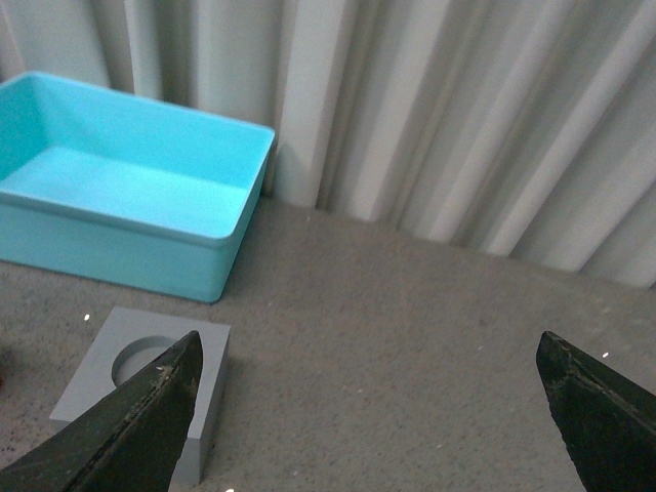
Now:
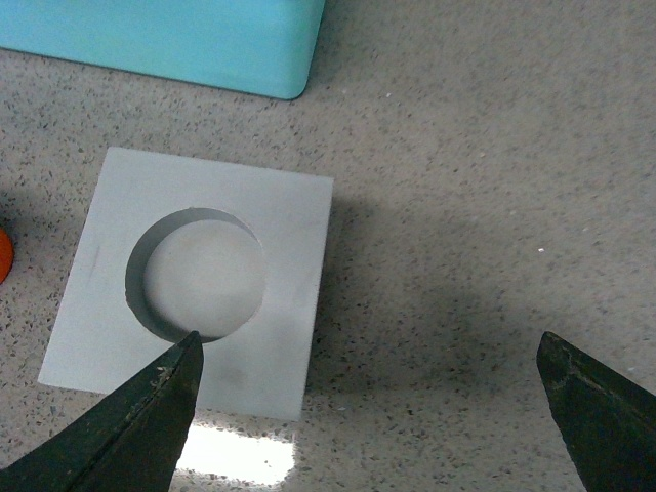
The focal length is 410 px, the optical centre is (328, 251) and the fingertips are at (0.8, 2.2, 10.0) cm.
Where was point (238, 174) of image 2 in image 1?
[179, 321]
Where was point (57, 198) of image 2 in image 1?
[43, 352]
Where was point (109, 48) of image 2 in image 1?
[102, 267]
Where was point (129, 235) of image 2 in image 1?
[117, 347]
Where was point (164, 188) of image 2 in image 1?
[139, 326]
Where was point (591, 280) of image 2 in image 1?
[391, 407]
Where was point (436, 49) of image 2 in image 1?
[298, 282]
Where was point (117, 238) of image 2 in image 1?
[109, 349]
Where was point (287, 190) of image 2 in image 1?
[205, 330]
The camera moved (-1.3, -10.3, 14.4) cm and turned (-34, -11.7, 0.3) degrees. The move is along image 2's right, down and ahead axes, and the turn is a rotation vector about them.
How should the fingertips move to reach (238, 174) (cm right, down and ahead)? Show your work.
Same point in image 1: (179, 321)
Lens distortion: small
Corrected for the turn = (179, 321) rotated by (34, 11.7, -0.3) degrees = (262, 68)
Shift in y = 68 - 174 = -106 px
Pixels from centre = 68 - 251 = -183 px
Depth = (focal length * move down - pixels from centre * move ahead) / shift = (410 * (-10.3) - (-183) * 14.4) / (-106) = (-4223 - (-2635.2)) / (-106) = -1587.8 / (-106) = 15.0 cm
Right of the camera = (x - centre x) * depth / focal length = (238 - 328) * 15.0 / 410 = -3.3 cm
Down from the camera = (y - centre y) * depth / focal length = (174 - 251) * 15.0 / 410 = -2.8 cm
Offset = (right, down, depth) - fingertips = (-3.3, -2.8, 15.0) - (0.8, 2.2, 10.0) = (-4.1, -5.0, 5.0) cm
Between the fingers? no
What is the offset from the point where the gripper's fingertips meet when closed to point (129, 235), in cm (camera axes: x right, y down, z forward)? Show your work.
Same point in image 1: (117, 347)
Lens distortion: small
Corrected for the turn = (117, 347) rotated by (34, 11.7, -0.3) degrees = (210, 97)
Shift in y = 97 - 235 = -138 px
Pixels from centre = 97 - 251 = -154 px
Depth = (focal length * move down - pixels from centre * move ahead) / shift = (410 * (-10.3) - (-154) * 14.4) / (-138) = (-4223 - (-2217.6)) / (-138) = -2005.4 / (-138) = 14.5 cm
Right of the camera = (x - centre x) * depth / focal length = (129 - 328) * 14.5 / 410 = -7.0 cm
Down from the camera = (y - centre y) * depth / focal length = (235 - 251) * 14.5 / 410 = -0.6 cm
Offset = (right, down, depth) - fingertips = (-7.0, -0.6, 14.5) - (0.8, 2.2, 10.0) = (-7.8, -2.8, 4.5) cm
Between the fingers? no
